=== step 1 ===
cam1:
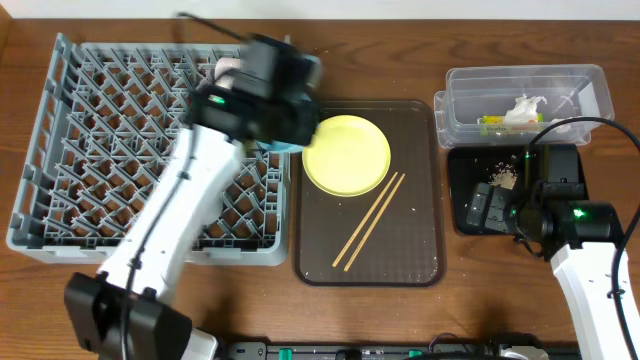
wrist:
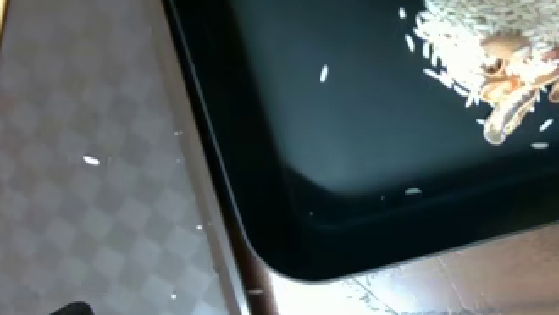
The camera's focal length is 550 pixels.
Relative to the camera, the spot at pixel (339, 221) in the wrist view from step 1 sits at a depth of 23.3 centimetres.
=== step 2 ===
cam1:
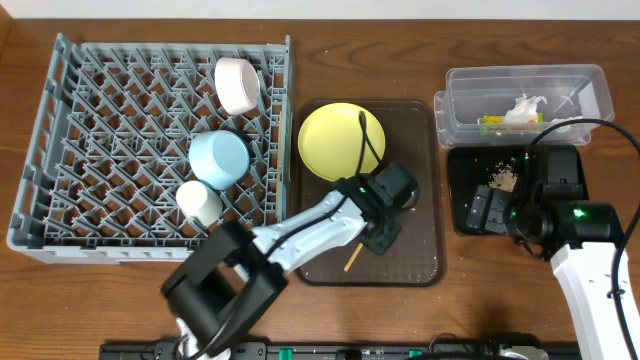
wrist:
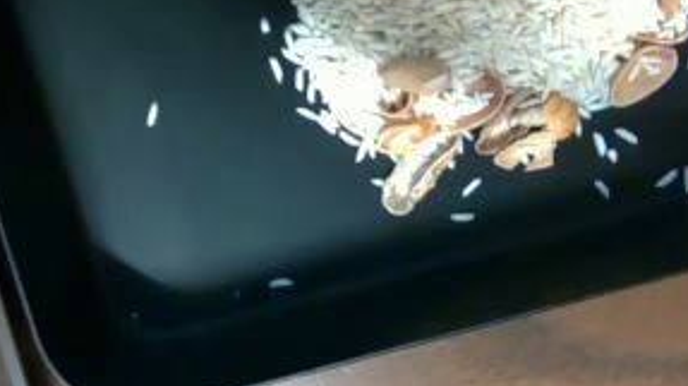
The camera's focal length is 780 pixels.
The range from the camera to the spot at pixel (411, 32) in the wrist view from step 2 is 22.2 centimetres.
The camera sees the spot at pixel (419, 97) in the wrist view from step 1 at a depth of 21.9 centimetres.
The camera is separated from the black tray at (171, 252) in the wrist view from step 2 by 22.2 centimetres.
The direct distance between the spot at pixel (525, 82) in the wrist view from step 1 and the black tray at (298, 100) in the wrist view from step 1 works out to 9.2 centimetres.
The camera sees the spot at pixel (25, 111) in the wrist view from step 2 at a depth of 20.9 centimetres.
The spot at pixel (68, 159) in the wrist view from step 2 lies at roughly 21.7 centimetres from the camera.
